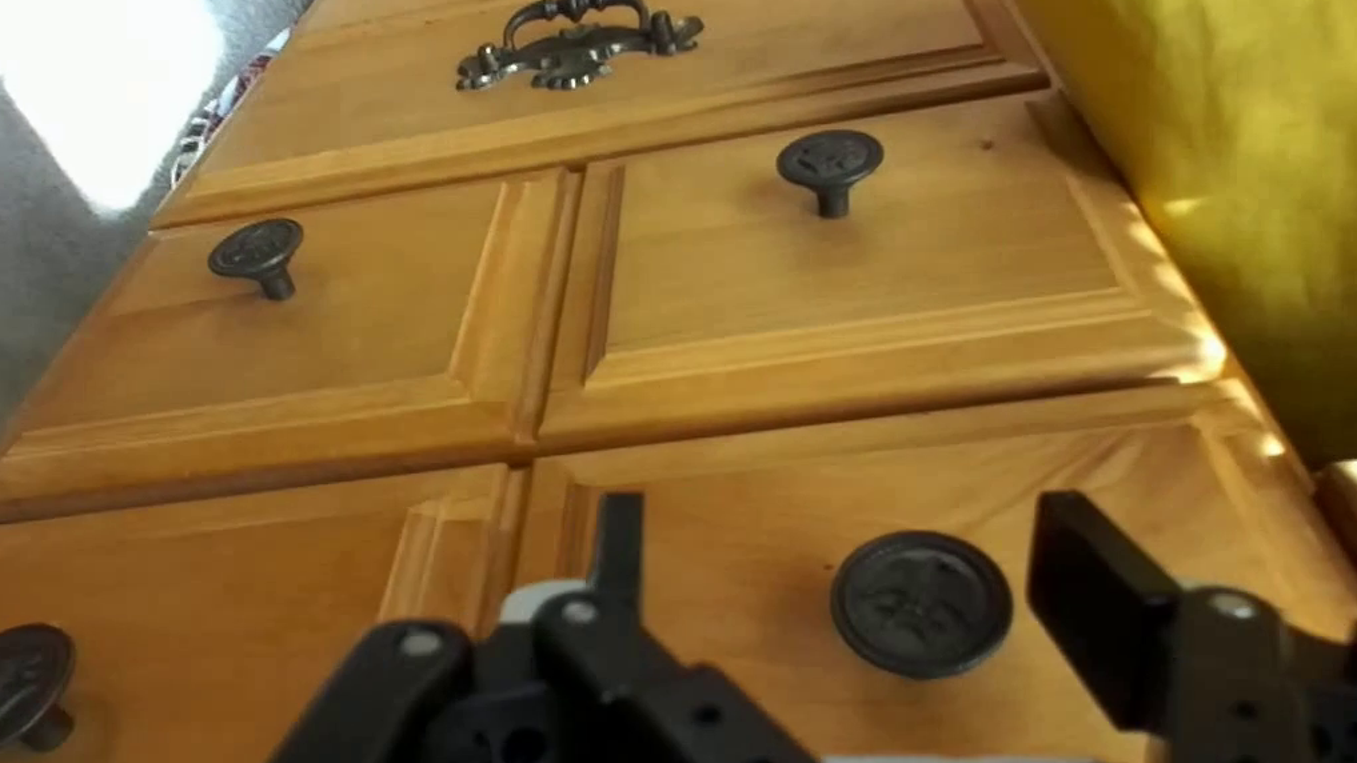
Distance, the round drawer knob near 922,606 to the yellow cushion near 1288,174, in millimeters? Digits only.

182

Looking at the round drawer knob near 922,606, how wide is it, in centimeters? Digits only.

3.2

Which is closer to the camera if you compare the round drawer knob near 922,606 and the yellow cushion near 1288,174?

round drawer knob

